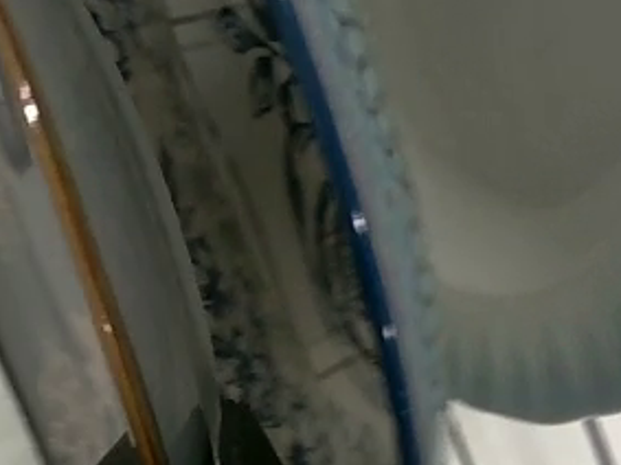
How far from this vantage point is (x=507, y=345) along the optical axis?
0.214 metres

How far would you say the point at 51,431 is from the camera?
0.925 feet

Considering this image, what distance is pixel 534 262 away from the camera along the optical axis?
0.204 metres

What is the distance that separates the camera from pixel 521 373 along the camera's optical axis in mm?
209

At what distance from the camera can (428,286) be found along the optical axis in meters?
0.106

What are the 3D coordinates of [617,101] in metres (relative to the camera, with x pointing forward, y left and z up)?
(0.171, -0.057, 0.024)

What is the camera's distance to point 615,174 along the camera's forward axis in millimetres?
176

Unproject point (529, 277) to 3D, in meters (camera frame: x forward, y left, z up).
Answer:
(0.206, -0.050, -0.011)

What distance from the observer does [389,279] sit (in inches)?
3.87

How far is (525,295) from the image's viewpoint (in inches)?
8.17

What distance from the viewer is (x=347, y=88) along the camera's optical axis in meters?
0.095

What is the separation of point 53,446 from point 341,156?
8.79 inches

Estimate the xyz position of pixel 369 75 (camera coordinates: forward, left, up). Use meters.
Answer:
(0.101, -0.006, 0.017)
